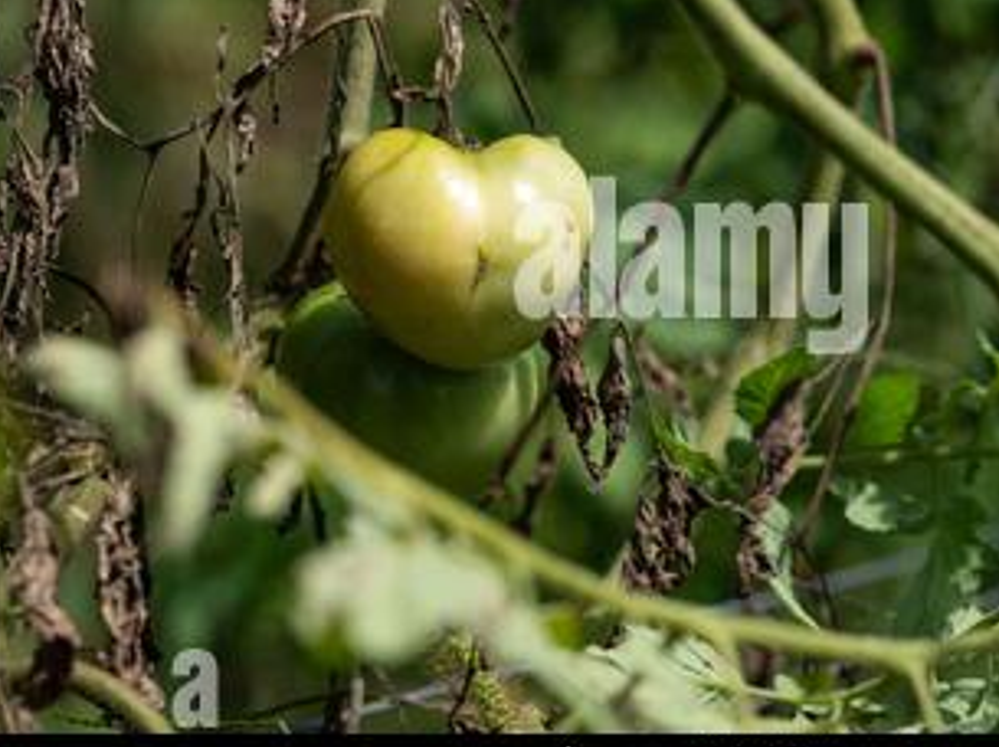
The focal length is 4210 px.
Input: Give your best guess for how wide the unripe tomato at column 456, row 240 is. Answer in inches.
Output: around 2.7 inches
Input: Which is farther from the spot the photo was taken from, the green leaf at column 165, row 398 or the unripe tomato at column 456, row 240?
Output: the unripe tomato
